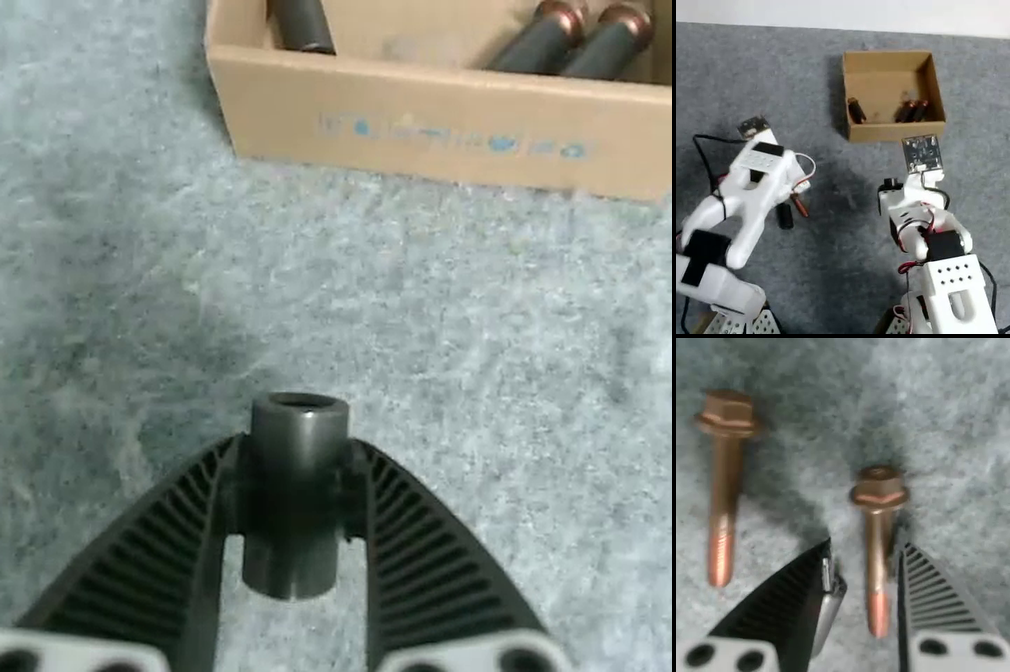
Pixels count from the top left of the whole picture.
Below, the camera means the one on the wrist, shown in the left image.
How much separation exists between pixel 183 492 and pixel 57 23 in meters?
0.219

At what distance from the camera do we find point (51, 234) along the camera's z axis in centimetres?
21.6

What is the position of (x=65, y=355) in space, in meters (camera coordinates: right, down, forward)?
(-0.087, 0.007, 0.203)

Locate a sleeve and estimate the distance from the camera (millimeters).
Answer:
[296, 420], 111 millimeters

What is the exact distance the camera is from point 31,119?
230 mm

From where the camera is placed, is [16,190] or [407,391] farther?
[16,190]

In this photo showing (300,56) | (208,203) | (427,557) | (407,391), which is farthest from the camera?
(208,203)

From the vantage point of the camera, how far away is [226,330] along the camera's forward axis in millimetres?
205

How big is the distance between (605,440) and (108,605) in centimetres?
15.9

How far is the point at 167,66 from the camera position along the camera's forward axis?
0.238 meters

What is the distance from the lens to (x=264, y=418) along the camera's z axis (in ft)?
0.370

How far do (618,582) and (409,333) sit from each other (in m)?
0.094

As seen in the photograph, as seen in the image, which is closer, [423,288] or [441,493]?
[441,493]

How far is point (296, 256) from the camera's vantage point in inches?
8.39

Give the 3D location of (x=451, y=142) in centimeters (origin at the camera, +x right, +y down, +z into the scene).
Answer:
(3.6, -6.1, 19.8)

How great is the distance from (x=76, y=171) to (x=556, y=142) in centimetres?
16.2

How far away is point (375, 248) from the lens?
0.702 feet

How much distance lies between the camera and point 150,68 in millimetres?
237
